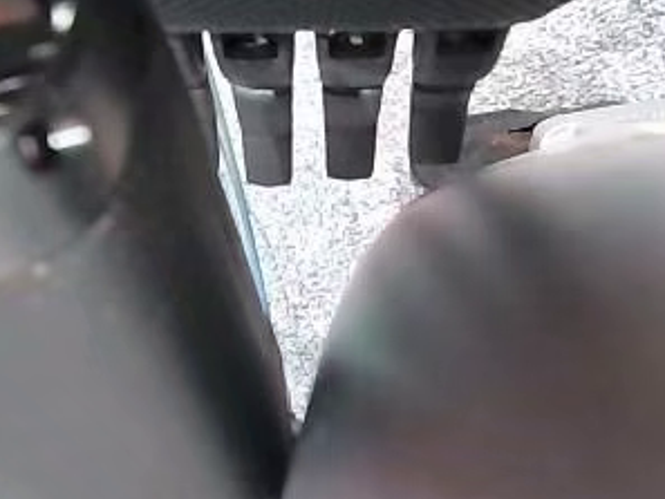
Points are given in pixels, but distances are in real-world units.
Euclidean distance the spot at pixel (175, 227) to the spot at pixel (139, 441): 0.023 m
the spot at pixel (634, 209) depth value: 0.103 m
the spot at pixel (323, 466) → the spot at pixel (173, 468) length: 0.025 m
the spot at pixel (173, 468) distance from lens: 0.072 m
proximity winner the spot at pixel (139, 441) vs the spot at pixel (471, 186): the spot at pixel (139, 441)
